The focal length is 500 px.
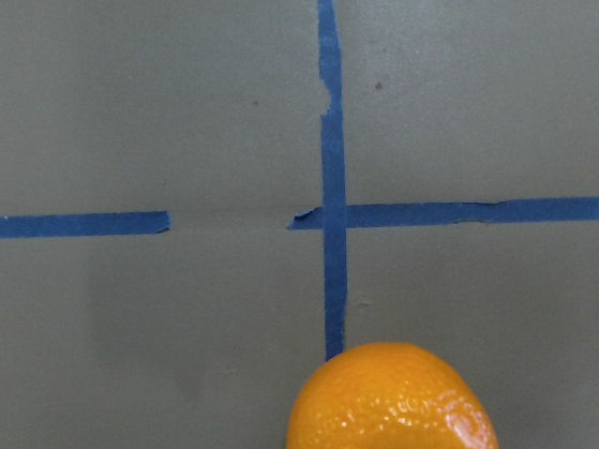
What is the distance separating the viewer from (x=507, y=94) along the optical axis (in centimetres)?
21.5

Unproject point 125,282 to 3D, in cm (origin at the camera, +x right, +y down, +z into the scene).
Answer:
(-7.6, 2.5, 21.7)

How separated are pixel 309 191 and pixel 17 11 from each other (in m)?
0.16

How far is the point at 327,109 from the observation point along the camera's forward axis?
219mm

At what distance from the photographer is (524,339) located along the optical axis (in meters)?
0.20

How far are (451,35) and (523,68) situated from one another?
0.03 meters

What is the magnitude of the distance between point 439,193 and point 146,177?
12.9cm

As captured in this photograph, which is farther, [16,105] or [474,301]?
[16,105]

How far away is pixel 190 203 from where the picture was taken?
219 mm

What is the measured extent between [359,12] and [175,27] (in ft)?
0.28

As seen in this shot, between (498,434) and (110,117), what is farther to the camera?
(110,117)

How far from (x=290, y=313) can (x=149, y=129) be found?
104 millimetres

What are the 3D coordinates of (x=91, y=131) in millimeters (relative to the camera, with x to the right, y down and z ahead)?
(-94, -42, 225)

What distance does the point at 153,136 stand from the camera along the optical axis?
0.22 m

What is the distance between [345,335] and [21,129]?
0.17 meters

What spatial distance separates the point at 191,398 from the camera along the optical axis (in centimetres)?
21.0

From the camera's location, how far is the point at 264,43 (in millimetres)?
224

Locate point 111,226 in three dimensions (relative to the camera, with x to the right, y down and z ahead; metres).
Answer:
(-0.083, 0.001, 0.220)

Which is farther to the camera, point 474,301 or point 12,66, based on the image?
point 12,66

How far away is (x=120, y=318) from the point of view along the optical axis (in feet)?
0.71

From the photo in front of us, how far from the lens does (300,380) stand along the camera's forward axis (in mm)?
208
